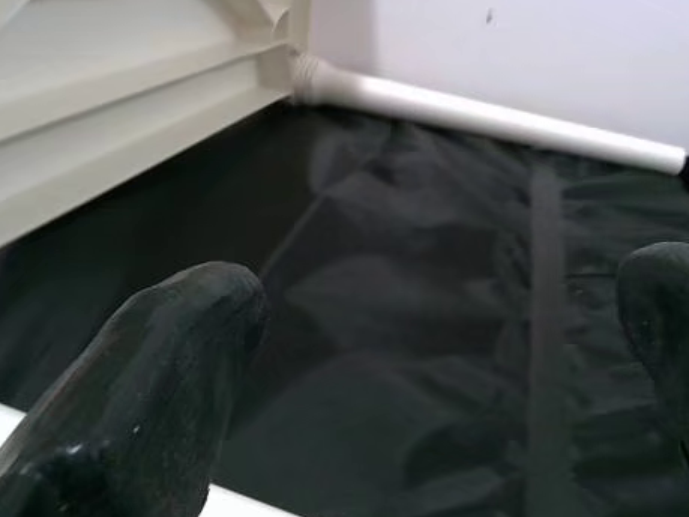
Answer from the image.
Compared with pixel (668, 259), pixel (620, 142) is farther from the lens by 39 centimeters.
Measured from the camera, the farther of pixel (680, 235) and pixel (436, 454) is pixel (680, 235).
Pixel (203, 290) has a depth from the camera of 8 centimeters.
